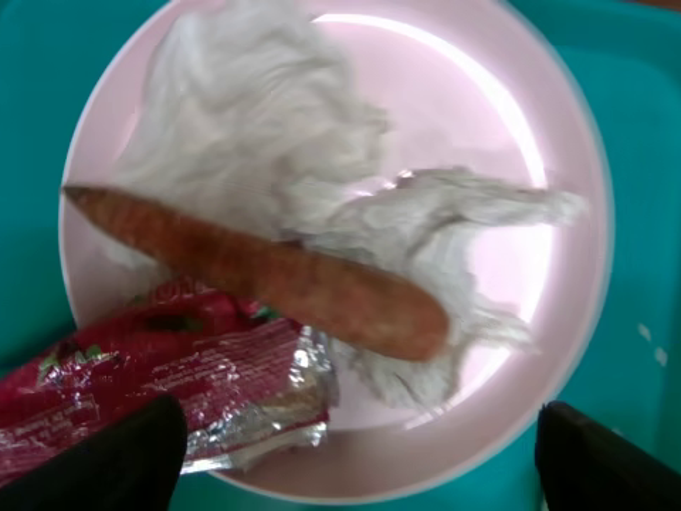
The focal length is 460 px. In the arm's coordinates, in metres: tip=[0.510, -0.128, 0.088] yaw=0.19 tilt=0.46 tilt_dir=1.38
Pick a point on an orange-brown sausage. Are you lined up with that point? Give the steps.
Orange-brown sausage: at (338, 295)
Spot straight below the gripper: (326, 349)
Gap right in the picture ≈ 0.002 m
Gap up in the picture ≈ 0.020 m
Picture right, in the arm's axes = (cos(yaw), sin(yaw)) = (cos(0.19), sin(0.19)) = (0.982, 0.189)
Picture up, in the arm's axes = (-sin(yaw), cos(yaw)) = (-0.189, 0.982)
Move = gap right · picture right + gap up · picture up = 0.002 · (0.982, 0.189) + 0.020 · (-0.189, 0.982) = (-0.002, 0.020) m
New position = tip + move = (0.510, -0.128) + (-0.002, 0.020) = (0.508, -0.108) m
Distance to move = √((-0.002)² + 0.020²) = 0.02010 m
Lined up (within 0.02 m)? 0.02010 ≥ 0.02, so no
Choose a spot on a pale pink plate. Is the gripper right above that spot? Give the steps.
Pale pink plate: at (464, 75)
Spot straight below the gripper: (326, 349)
Gap right in the picture ≈ 0.049 m
Gap up in the picture ≈ 0.096 m
Picture right, in the arm's axes = (cos(yaw), sin(yaw)) = (cos(0.19), sin(0.19)) = (0.982, 0.189)
Picture up, in the arm's axes = (-sin(yaw), cos(yaw)) = (-0.189, 0.982)
Move = gap right · picture right + gap up · picture up = 0.049 · (0.982, 0.189) + 0.096 · (-0.189, 0.982) = (0.030, 0.104) m
New position = tip + move = (0.510, -0.128) + (0.030, 0.104) = (0.540, -0.024) m
Distance to move = √(0.030² + 0.104²) = 0.108 m
Lined up (within 0.02 m)? 0.108 ≥ 0.02, so no
